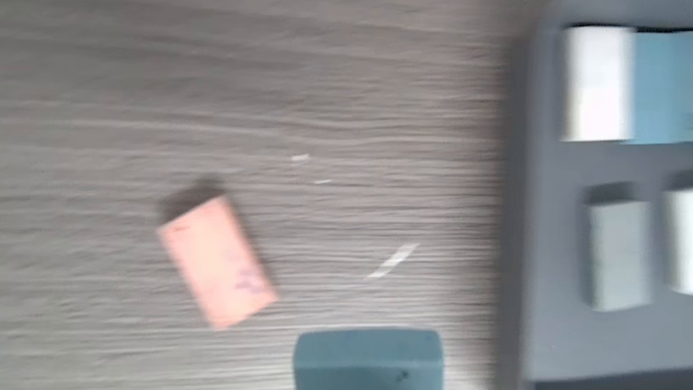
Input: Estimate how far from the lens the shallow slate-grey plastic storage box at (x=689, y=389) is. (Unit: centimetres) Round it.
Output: Looks like 24 cm.
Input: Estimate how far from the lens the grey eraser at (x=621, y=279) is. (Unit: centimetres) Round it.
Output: Looks like 22 cm.
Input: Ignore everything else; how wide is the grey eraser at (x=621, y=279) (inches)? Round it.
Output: I'd estimate 1 in.
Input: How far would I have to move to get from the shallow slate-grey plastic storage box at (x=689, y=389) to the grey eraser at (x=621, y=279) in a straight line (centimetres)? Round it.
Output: Close to 8 cm.
